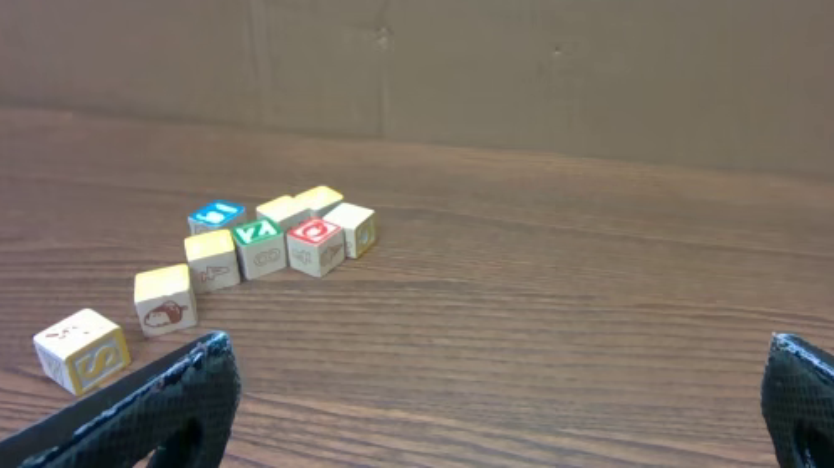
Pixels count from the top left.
Operator: If this image were a map with north pointing down, which of the yellow-faced cube near (x=83, y=349) or the pale violin block near (x=208, y=247) would lie further north?
Robot: The yellow-faced cube.
Operator: Which thirds line could the pale violin block near (x=208, y=247) reach without crossing the centre of the frame: right or left?
Robot: Left.
Operator: If this image were displayed mirrored, would the yellow-faced cube near (x=83, y=349) show up on the right or left half?
Robot: Right.
Operator: If this photo were mirrored horizontally, which would appear on the right, the green-faced cube near (x=257, y=235) or the yellow-faced cube near (x=83, y=349)?
Robot: The yellow-faced cube.
Operator: If the photo were read like a map with north at the top, which of the green-faced cube near (x=257, y=235) or the yellow-faced cube near (x=83, y=349) would be further north?
Robot: The green-faced cube.
